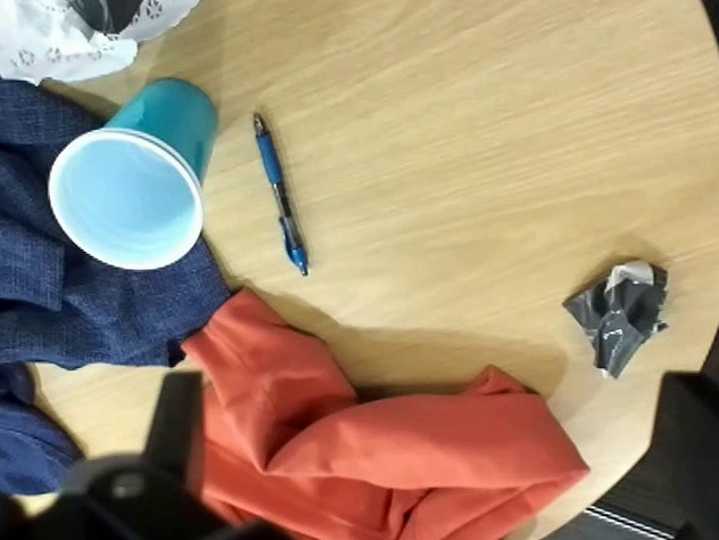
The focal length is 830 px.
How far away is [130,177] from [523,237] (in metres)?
0.29

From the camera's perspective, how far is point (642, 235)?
2.066 feet

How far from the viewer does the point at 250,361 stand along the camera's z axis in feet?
2.26

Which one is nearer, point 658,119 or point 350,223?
point 658,119

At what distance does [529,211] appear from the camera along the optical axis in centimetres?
62.6

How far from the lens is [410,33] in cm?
55.5

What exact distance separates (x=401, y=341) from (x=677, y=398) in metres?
0.55

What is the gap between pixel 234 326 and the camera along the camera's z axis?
68.2 centimetres

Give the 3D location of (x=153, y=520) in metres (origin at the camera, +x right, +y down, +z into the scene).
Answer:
(-0.027, 0.032, 0.104)

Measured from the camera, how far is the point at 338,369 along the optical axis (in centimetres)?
71.5

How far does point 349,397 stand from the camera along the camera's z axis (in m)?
0.72

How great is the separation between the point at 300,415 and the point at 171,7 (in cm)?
34.6

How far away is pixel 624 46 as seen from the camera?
0.55 metres

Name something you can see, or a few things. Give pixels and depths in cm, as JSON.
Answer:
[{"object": "blue cup", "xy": [174, 117], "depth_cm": 53.1}, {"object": "tabletop", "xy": [480, 100], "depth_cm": 57.9}]

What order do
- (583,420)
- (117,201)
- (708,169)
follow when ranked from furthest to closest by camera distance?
(583,420), (708,169), (117,201)

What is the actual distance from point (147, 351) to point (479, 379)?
0.29 m

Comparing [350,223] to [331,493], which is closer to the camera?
[350,223]

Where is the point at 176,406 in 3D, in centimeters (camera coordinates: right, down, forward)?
(-3.1, 2.3, 13.9)
